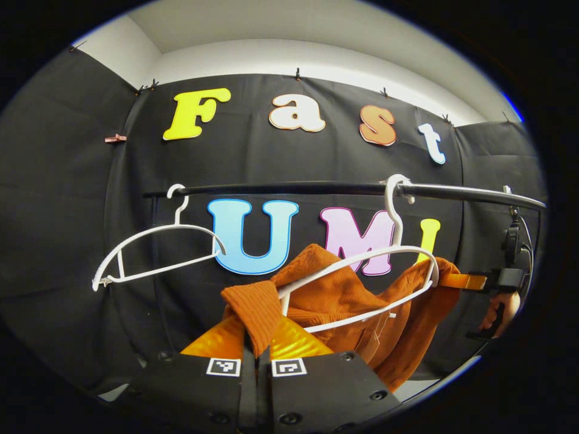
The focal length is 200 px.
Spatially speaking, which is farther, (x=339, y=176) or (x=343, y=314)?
(x=339, y=176)

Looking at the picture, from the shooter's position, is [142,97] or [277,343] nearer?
[277,343]

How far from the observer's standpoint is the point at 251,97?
2.338 feet

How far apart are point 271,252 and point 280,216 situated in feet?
0.515

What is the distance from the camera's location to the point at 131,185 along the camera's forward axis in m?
0.624

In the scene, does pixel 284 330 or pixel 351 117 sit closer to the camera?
pixel 284 330

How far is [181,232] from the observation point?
0.655m

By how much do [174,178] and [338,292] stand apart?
0.760m

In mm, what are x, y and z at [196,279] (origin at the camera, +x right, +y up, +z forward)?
(-355, -282, 649)

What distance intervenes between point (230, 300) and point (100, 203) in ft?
2.877

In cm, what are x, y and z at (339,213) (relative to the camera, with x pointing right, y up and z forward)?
(19.0, 1.7, 71.7)

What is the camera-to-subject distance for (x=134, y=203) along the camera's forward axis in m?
0.630

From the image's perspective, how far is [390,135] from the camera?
29.81 inches

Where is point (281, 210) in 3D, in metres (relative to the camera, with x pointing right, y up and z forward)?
(-0.029, 0.029, 0.706)

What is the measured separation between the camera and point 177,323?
64.5cm

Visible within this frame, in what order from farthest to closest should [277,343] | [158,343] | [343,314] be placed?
[158,343]
[343,314]
[277,343]

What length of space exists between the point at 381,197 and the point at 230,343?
80.3 cm

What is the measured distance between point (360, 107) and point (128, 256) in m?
1.332

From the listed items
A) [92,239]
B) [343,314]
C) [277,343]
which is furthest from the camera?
[92,239]

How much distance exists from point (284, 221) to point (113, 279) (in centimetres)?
58.2

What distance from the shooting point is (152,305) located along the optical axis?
0.621 m

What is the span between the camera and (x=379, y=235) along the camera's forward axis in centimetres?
73.2

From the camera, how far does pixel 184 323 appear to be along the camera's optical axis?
64.9 centimetres
